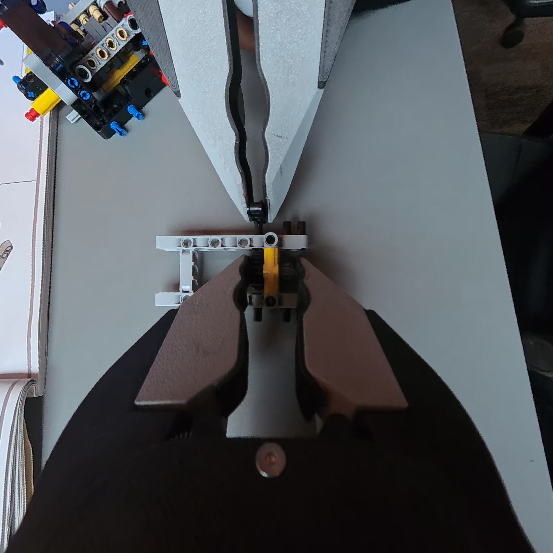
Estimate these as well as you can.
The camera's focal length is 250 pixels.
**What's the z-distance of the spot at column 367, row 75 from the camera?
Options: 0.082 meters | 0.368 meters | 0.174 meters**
0.174 meters

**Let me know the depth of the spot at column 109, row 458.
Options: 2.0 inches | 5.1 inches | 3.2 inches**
2.0 inches

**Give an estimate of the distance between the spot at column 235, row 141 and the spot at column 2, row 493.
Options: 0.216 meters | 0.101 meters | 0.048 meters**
0.216 meters

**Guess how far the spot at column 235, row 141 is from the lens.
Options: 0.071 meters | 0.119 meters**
0.119 meters

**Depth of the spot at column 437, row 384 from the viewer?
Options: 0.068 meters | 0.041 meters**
0.068 meters

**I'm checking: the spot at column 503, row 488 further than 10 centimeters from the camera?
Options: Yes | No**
No

